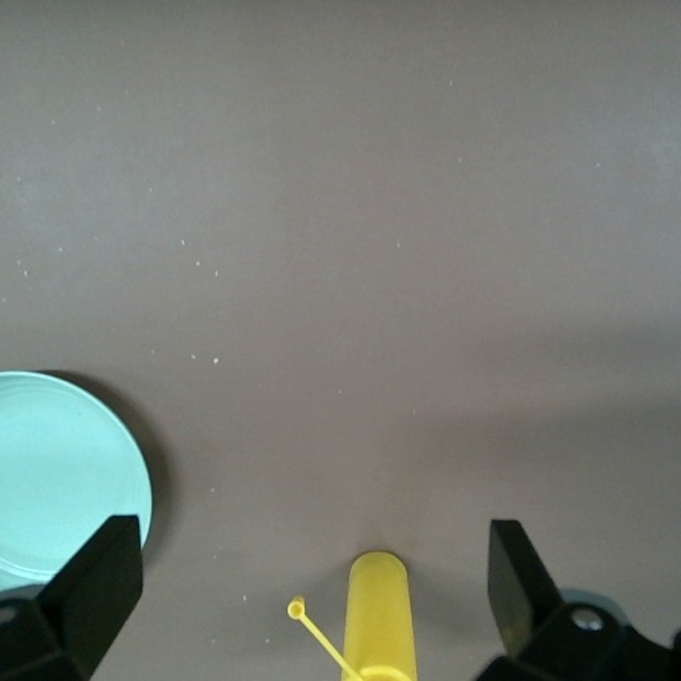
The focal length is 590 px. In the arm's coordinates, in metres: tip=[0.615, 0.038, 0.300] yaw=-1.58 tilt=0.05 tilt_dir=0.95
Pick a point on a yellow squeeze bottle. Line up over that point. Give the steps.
Yellow squeeze bottle: pixel (377, 614)
Spot straight below the gripper: (358, 358)
Gap right in the picture: about 0.013 m
Gap up in the picture: about -0.165 m
Picture right, in the arm's axes = (cos(yaw), sin(yaw)) = (cos(-1.58), sin(-1.58)) = (-0.009, -1.000)
Picture up, in the arm's axes = (-sin(yaw), cos(yaw)) = (1.000, -0.009)
Move = gap right * picture right + gap up * picture up = 0.013 * (-0.009, -1.000) + (-0.165) * (1.000, -0.009) = (-0.165, -0.012) m
Goal = tip + move = (0.615, 0.038) + (-0.165, -0.012) = (0.450, 0.026) m
Length of the move = sqrt((-0.165)^2 + (-0.012)^2) = 0.165 m
Lined up before the move (within 0.02 m)? 0.165 >= 0.02, so no
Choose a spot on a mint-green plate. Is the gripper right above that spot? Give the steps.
Mint-green plate: pixel (25, 482)
Spot straight below the gripper: (358, 358)
Gap right in the picture: about -0.275 m
Gap up in the picture: about -0.101 m
Picture right, in the arm's axes = (cos(yaw), sin(yaw)) = (cos(-1.58), sin(-1.58)) = (-0.009, -1.000)
Picture up, in the arm's axes = (-sin(yaw), cos(yaw)) = (1.000, -0.009)
Move = gap right * picture right + gap up * picture up = -0.275 * (-0.009, -1.000) + (-0.101) * (1.000, -0.009) = (-0.099, 0.276) m
Goal = tip + move = (0.615, 0.038) + (-0.099, 0.276) = (0.516, 0.314) m
Length of the move = sqrt((-0.099)^2 + 0.276^2) = 0.293 m
Lined up (within 0.02 m)? 0.293 >= 0.02, so no
